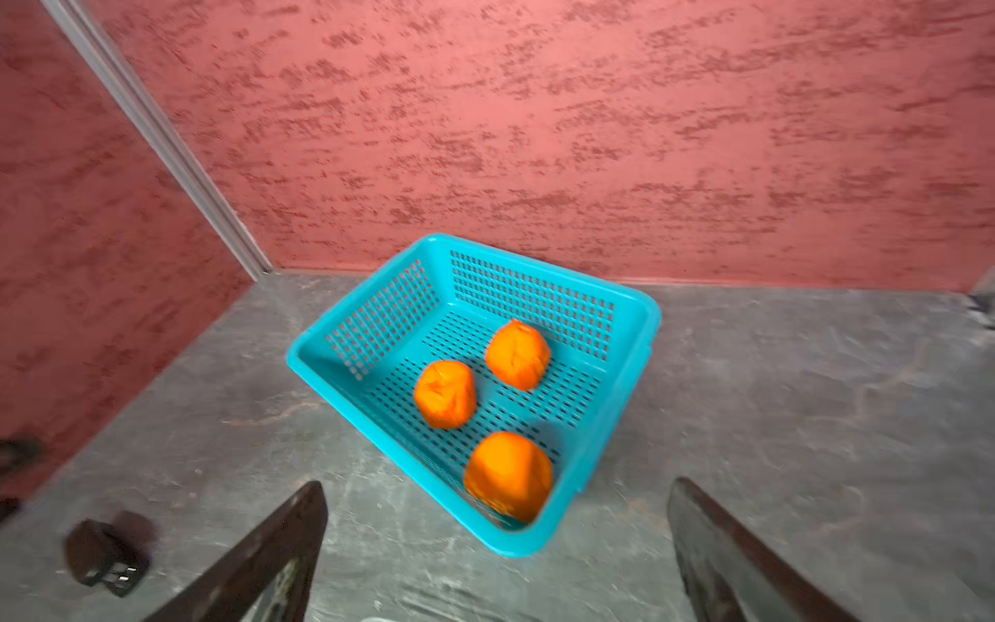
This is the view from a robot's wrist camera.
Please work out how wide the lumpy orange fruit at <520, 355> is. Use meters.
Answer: 0.071m.
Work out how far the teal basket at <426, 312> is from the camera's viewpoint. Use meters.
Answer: 0.548m.
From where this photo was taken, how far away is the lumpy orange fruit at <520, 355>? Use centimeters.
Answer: 40.2cm.
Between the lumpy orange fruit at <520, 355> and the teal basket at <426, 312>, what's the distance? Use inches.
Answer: 8.0in.
